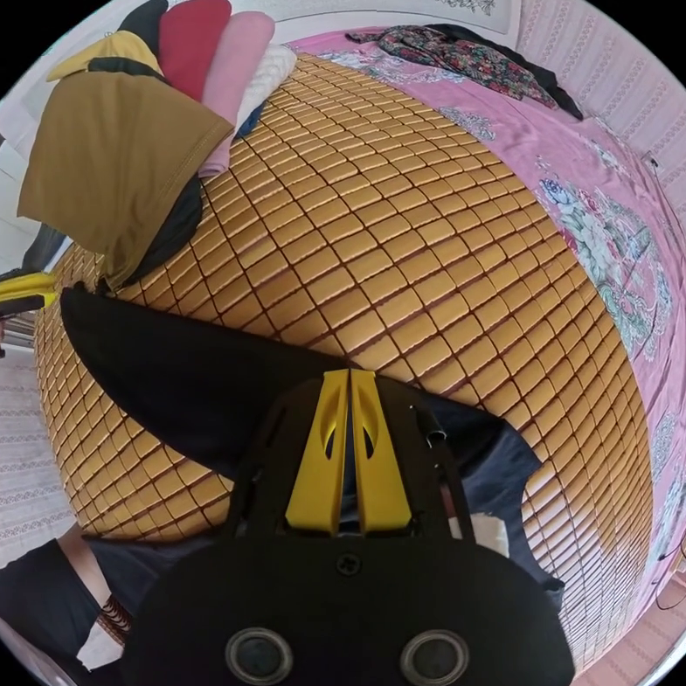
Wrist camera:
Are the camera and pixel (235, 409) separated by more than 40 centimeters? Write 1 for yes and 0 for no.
0
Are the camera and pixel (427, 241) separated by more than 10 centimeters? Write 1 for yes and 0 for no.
1
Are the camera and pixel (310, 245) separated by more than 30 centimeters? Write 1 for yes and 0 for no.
0
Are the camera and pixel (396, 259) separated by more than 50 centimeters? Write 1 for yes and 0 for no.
0
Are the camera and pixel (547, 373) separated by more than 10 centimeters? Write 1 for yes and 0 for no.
1
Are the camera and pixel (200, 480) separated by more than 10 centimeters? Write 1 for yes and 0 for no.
1
